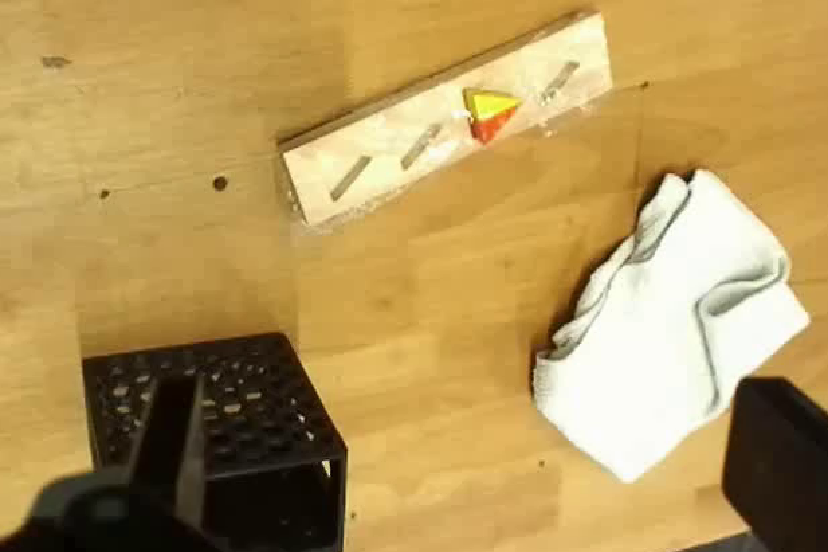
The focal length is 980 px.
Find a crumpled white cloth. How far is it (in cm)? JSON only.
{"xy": [660, 337], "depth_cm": 73.6}
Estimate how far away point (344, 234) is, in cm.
63.8
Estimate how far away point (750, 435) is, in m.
0.153
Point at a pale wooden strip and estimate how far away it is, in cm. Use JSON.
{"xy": [387, 153], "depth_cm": 59.9}
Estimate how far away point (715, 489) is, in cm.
86.2
